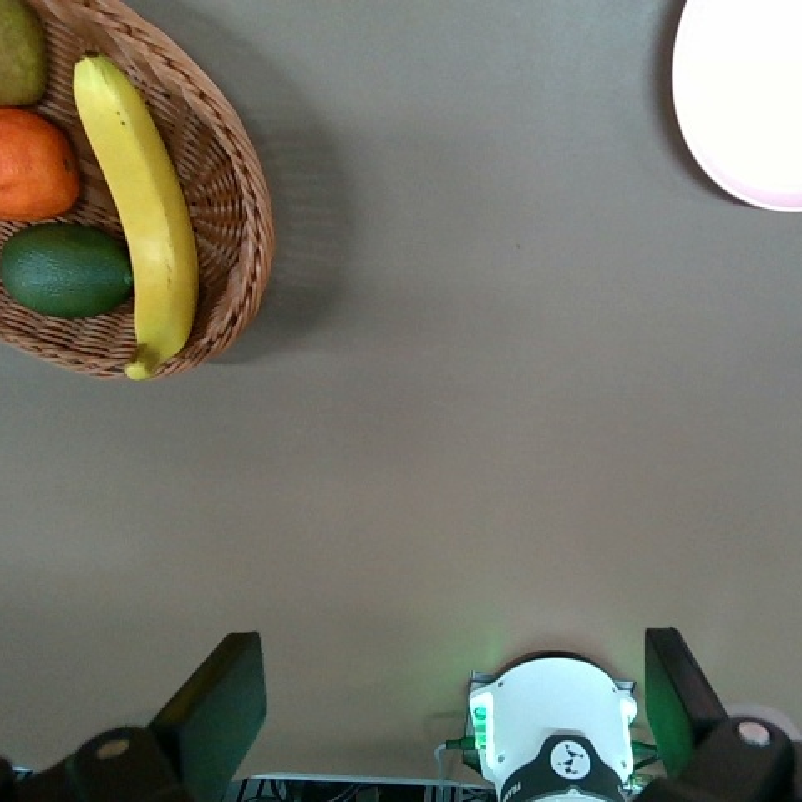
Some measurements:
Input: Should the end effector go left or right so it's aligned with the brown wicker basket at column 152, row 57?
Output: left
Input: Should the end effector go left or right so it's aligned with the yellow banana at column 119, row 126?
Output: left
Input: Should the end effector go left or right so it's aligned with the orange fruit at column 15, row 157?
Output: left
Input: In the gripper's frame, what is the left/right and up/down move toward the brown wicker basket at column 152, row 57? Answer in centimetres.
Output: 18.5cm left, then 23.4cm up
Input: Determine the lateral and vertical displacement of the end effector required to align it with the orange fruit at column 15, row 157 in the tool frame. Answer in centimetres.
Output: 28.0cm left, then 18.2cm up
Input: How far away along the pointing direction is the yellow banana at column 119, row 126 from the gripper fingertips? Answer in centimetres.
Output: 25.3cm
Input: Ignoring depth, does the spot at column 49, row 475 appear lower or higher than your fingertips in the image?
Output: higher
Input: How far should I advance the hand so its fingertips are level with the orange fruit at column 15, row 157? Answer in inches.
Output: 9.9in
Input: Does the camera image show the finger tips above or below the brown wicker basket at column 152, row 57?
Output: below
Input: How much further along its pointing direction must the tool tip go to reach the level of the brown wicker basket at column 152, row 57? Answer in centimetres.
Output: 23.5cm
